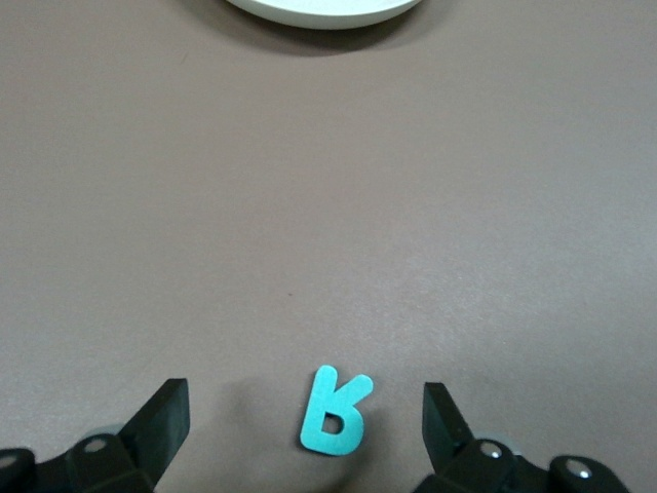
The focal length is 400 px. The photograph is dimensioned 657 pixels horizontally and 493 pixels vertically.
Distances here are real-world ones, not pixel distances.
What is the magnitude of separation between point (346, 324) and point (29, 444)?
0.137 metres

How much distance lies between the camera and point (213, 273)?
0.628 ft

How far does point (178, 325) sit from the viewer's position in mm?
180

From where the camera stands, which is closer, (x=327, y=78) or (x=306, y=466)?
(x=306, y=466)

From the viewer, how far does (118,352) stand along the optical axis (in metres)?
0.173

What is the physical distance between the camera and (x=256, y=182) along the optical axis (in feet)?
0.700

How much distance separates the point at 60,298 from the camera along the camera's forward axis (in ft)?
0.585

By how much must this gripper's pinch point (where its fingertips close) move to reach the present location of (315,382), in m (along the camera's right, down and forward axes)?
(0.003, -0.006, 0.007)

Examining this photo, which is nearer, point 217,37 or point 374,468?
point 374,468

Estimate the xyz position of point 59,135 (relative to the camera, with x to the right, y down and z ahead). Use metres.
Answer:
(-0.145, -0.062, 0.209)

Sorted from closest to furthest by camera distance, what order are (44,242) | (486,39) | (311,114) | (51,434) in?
1. (51,434)
2. (44,242)
3. (311,114)
4. (486,39)

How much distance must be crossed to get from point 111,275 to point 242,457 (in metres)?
0.102

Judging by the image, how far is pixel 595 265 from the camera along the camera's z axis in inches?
8.70

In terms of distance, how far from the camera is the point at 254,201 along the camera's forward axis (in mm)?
209

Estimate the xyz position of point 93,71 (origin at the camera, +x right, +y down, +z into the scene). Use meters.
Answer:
(-0.137, -0.104, 0.227)

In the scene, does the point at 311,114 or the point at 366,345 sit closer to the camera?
the point at 366,345

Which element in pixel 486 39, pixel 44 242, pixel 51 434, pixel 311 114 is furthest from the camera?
pixel 486 39

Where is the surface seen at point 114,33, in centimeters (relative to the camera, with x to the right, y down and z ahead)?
(-13.2, -13.3, 24.0)

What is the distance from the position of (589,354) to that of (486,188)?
0.338 ft

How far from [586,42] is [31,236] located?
379 mm

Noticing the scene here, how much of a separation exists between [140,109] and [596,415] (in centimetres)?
28.5

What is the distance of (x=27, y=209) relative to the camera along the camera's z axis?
0.630 ft

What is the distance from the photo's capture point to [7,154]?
0.202m

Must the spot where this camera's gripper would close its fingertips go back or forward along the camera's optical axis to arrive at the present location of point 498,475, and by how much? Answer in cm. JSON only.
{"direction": "back", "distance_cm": 7.0}

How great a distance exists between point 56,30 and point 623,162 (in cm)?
35.9

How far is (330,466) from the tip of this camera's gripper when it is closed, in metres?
0.030

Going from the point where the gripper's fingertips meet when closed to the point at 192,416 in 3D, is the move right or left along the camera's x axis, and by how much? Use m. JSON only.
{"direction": "left", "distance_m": 0.048}
